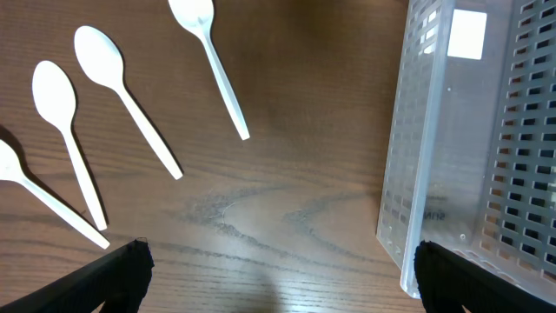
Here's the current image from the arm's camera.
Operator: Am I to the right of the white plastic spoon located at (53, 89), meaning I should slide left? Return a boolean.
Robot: True
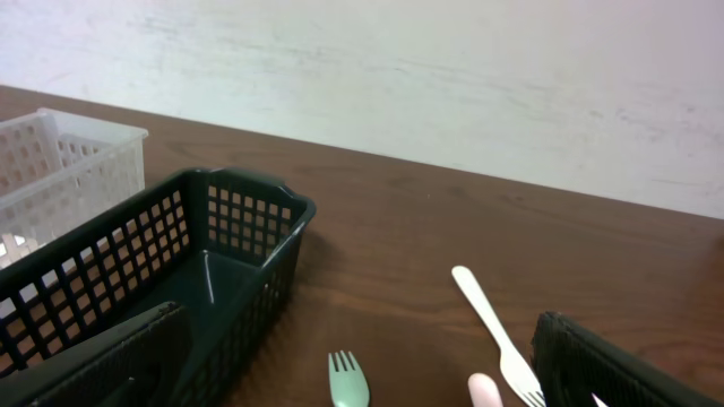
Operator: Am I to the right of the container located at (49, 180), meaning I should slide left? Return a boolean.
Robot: True
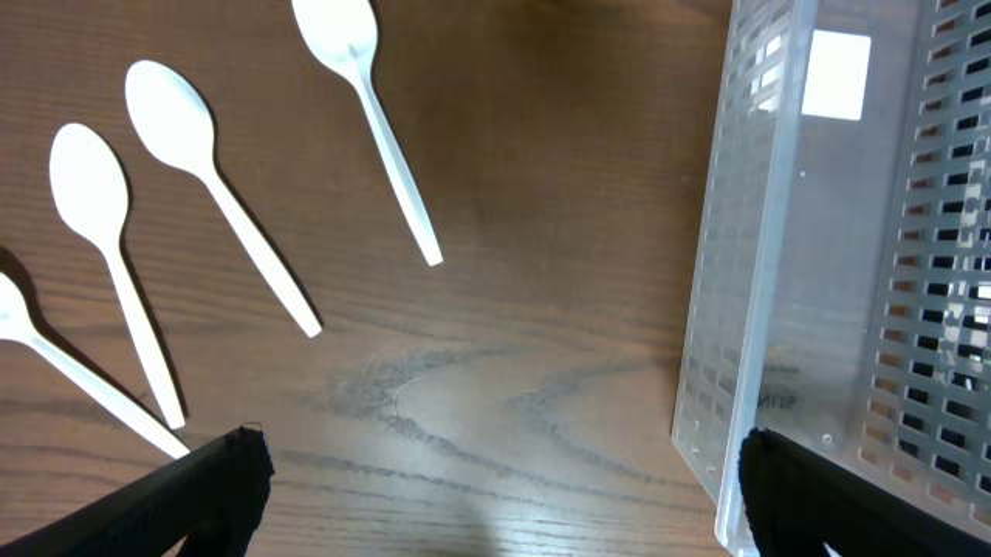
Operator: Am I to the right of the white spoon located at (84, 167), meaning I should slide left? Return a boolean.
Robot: True
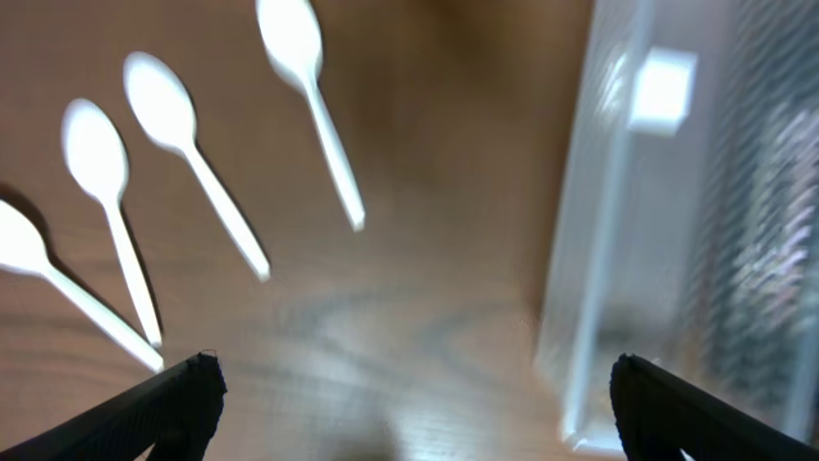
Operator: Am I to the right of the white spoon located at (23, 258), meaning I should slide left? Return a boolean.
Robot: True
